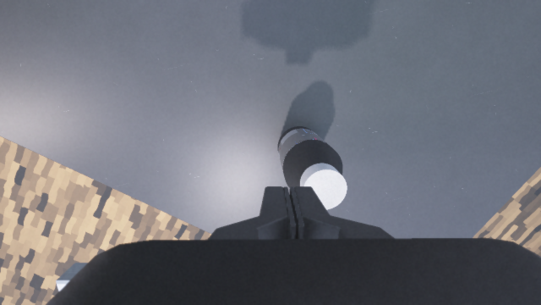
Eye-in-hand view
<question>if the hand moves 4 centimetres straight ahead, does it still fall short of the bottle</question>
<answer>yes</answer>
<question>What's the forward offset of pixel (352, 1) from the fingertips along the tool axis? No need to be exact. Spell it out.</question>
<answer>sixteen centimetres</answer>
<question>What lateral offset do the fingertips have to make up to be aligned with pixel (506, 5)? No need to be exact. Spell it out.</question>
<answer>right by twenty-four centimetres</answer>
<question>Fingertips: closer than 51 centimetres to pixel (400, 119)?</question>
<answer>yes</answer>
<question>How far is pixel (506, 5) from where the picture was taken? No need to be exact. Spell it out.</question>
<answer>twenty-two centimetres</answer>
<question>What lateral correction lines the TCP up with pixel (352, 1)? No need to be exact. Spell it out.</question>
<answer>right by eight centimetres</answer>
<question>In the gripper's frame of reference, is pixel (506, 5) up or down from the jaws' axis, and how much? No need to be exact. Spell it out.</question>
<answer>up by thirteen centimetres</answer>
